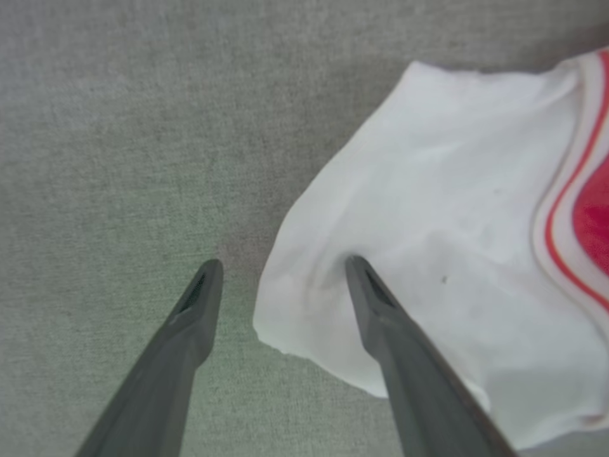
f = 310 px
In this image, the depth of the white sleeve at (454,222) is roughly 10.0 cm.
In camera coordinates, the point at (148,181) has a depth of 11.1 cm.
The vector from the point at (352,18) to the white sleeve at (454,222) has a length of 7.8 cm.
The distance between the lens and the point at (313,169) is 11.2 cm.
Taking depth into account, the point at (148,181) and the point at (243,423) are 10.9 cm apart.
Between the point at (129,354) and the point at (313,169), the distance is 10.5 cm.
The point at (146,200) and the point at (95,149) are 2.7 cm apart.
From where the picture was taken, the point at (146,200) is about 11.2 cm away.
